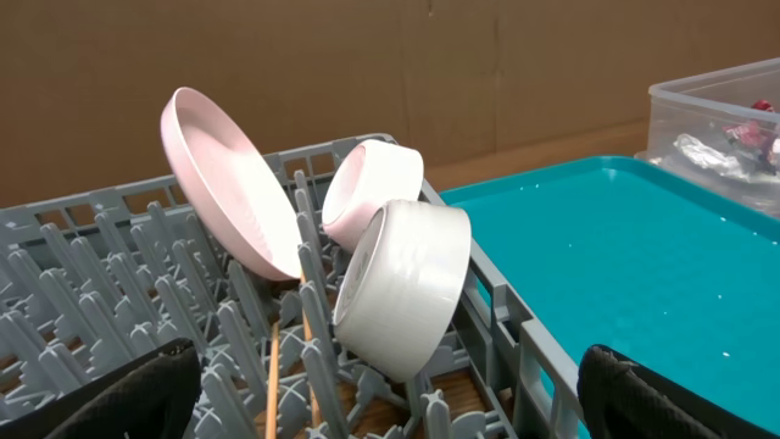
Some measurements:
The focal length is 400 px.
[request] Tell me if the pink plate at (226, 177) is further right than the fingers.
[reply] no
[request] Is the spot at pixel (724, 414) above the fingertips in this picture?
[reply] no
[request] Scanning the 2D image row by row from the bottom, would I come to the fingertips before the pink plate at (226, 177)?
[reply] yes
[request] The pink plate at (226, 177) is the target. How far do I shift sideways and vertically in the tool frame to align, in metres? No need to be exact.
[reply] left 0.15 and down 0.05
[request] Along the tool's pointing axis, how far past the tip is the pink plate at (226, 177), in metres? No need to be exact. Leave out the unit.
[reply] 0.28
